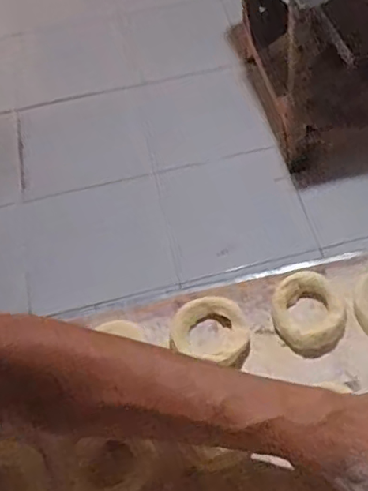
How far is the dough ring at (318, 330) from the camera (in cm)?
46.9
